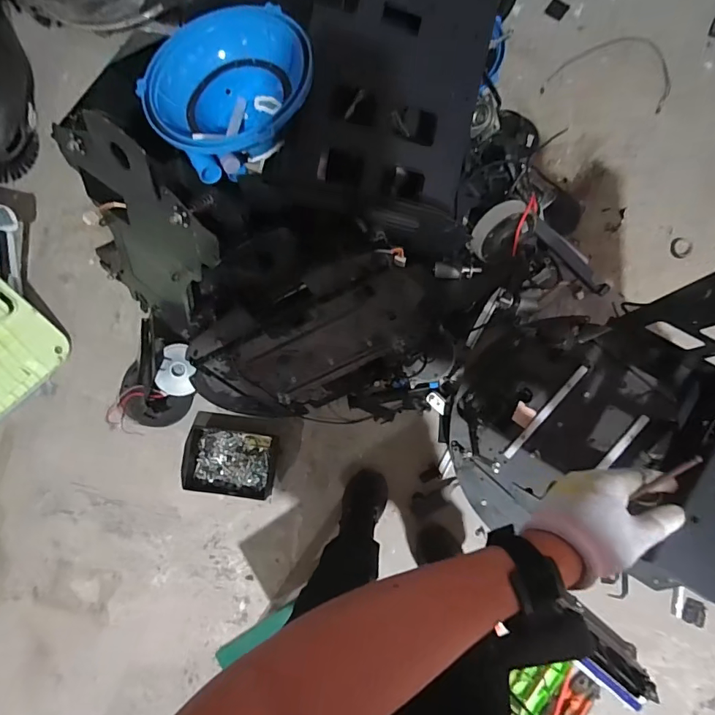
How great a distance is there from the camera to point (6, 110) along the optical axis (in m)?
1.431

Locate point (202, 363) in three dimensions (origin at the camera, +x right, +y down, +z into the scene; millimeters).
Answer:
(-312, 13, 897)

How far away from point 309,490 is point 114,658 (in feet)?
2.355

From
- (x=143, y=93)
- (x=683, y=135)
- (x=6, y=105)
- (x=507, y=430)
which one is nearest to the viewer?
(x=143, y=93)

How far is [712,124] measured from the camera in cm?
123.2

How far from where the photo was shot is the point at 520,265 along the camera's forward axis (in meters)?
1.073

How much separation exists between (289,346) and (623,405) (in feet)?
2.663

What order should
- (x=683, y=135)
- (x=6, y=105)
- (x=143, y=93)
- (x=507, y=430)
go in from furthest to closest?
(x=6, y=105), (x=683, y=135), (x=507, y=430), (x=143, y=93)

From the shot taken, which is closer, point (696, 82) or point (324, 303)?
point (324, 303)

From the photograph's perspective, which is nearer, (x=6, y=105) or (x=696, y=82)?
(x=696, y=82)

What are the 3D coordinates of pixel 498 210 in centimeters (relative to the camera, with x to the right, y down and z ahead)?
(31.1, -32.1, 98.3)

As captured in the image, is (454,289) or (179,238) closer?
(179,238)

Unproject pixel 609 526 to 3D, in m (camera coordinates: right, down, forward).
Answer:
(0.190, 0.128, 0.335)

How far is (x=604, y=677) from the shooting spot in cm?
103.3

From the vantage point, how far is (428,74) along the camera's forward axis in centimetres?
82.0

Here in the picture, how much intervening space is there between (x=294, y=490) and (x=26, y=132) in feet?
4.731

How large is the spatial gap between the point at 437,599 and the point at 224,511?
1.057 m

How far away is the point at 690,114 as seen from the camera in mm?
1246

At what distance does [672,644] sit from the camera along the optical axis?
43.47 inches

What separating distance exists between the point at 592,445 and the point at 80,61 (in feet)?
6.455

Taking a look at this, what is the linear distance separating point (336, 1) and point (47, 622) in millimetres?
1809

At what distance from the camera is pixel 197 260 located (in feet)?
2.835

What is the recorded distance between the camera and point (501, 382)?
3.821 ft
